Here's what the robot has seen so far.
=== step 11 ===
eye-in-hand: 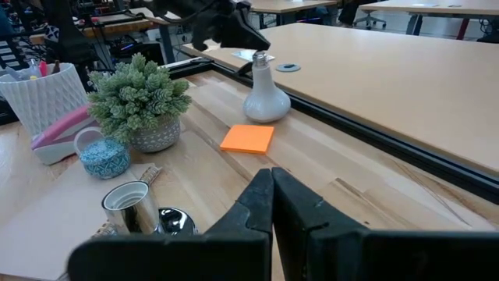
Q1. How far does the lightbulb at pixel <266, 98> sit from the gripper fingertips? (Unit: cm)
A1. Approx. 35.6 cm.

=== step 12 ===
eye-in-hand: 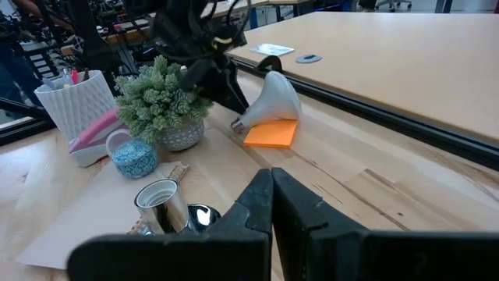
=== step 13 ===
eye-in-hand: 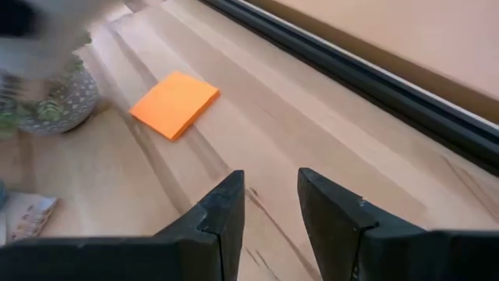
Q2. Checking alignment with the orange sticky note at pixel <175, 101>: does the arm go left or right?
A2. Left.

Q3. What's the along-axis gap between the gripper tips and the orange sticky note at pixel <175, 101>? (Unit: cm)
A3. Approx. 18.0 cm.

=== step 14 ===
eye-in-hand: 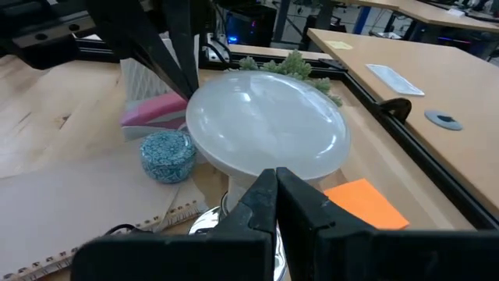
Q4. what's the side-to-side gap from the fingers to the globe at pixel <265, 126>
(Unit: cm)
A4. Left by 0.2 cm.

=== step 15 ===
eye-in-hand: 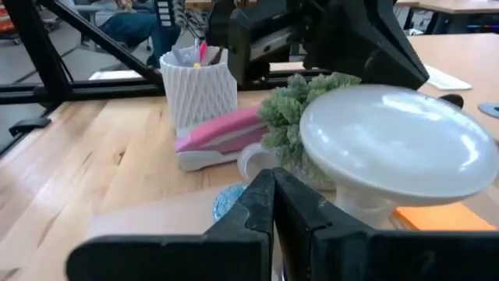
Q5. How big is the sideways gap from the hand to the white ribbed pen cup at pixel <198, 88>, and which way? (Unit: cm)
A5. Left by 8.5 cm.

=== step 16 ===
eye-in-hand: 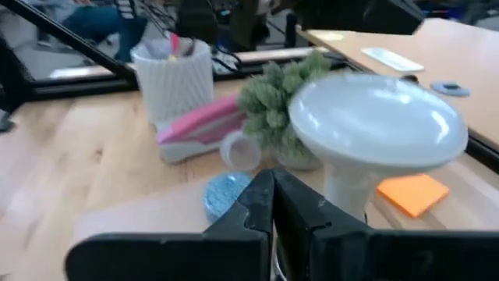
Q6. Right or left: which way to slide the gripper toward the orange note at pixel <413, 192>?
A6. Right.

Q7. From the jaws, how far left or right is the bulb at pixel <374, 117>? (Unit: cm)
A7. Right by 5.6 cm.

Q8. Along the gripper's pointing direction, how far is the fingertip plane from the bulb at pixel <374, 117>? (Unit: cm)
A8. Approx. 3.4 cm.

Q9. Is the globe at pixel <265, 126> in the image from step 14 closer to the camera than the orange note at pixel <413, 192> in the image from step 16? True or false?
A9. True.

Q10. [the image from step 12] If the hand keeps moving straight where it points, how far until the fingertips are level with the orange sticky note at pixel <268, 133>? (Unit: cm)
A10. Approx. 30.0 cm.

